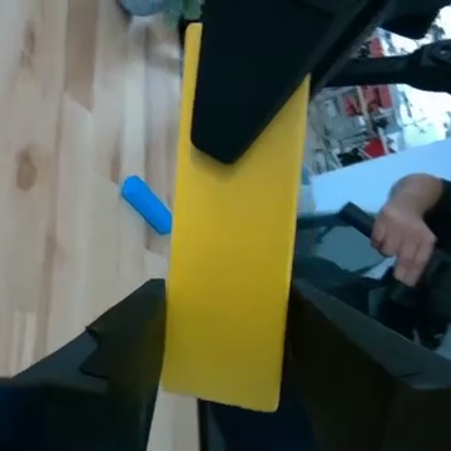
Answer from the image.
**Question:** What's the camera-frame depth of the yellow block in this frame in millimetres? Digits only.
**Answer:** 98

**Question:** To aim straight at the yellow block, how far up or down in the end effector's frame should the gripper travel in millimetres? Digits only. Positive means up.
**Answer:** +22

